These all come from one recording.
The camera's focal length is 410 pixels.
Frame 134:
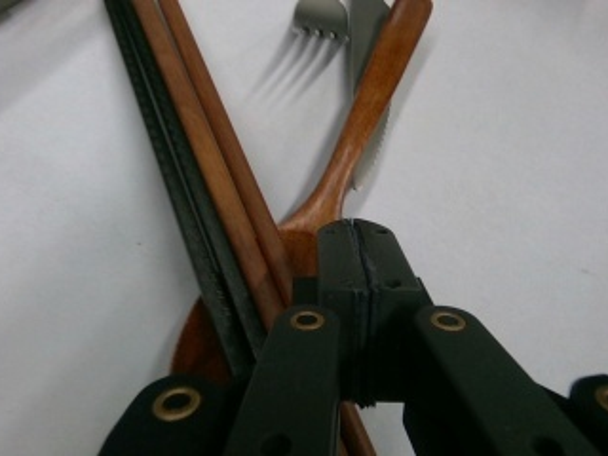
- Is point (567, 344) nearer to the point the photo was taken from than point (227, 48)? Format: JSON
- {"answer": true}
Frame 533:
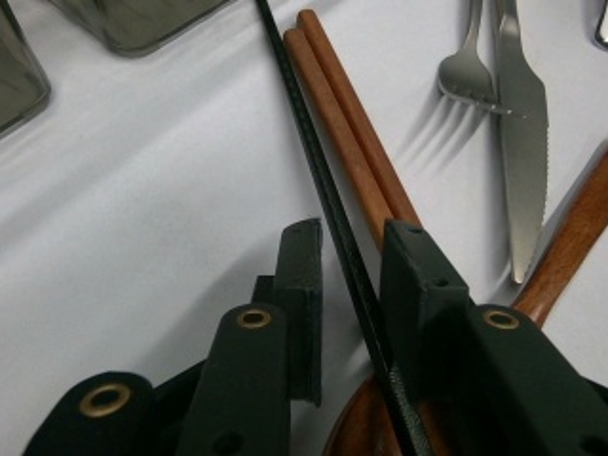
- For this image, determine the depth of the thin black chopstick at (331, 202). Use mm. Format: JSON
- {"answer_mm": 114}
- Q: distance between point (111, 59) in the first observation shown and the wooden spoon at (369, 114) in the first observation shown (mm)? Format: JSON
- {"answer_mm": 102}
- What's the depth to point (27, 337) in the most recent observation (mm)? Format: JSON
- {"answer_mm": 107}
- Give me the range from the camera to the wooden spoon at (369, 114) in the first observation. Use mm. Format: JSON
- {"answer_mm": 138}
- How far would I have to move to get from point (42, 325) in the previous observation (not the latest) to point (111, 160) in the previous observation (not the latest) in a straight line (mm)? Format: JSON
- {"answer_mm": 57}
